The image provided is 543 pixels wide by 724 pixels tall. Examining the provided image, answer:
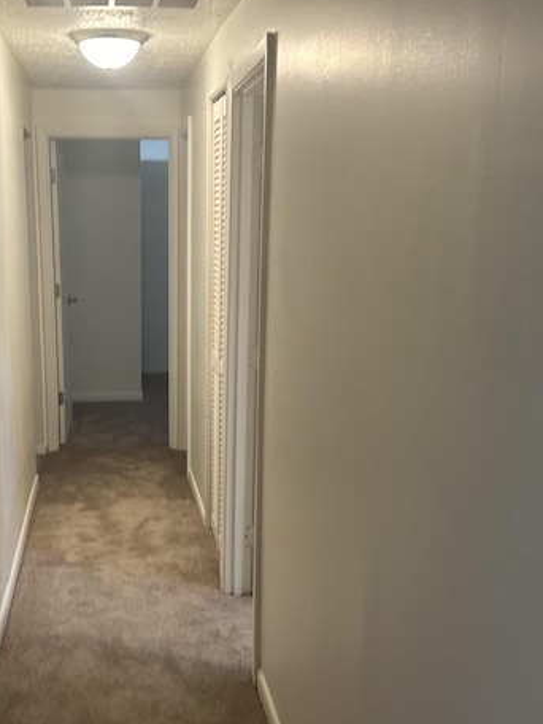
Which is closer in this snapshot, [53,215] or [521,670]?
[521,670]

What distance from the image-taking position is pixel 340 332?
1.97m

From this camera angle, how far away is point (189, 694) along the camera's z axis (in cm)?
295

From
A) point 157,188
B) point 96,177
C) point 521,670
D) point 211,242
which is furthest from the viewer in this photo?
point 157,188

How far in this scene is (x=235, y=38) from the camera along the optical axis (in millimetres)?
3400

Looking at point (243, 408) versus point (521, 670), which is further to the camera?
point (243, 408)

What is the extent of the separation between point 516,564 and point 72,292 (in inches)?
250

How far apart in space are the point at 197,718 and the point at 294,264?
1.50m

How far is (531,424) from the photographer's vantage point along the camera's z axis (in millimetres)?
1094

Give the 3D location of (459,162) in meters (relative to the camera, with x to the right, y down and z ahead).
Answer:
(0.27, -0.28, 1.33)

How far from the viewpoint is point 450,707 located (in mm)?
1336

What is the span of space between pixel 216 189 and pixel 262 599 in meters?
1.91

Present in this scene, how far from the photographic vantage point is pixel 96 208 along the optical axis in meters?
6.98

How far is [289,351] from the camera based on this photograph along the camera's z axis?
2522mm

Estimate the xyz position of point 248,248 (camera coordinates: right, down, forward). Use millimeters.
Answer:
(-97, -447, 3581)

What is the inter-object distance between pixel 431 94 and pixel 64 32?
267 cm

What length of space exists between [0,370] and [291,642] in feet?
5.59

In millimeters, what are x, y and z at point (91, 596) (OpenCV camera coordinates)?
(-766, 997, 3678)

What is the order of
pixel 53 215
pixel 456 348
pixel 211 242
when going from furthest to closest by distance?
pixel 53 215 > pixel 211 242 > pixel 456 348

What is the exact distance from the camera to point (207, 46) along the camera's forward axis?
13.6ft

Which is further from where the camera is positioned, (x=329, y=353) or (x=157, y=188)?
(x=157, y=188)

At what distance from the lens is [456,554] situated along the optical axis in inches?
51.9

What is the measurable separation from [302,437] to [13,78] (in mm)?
2815
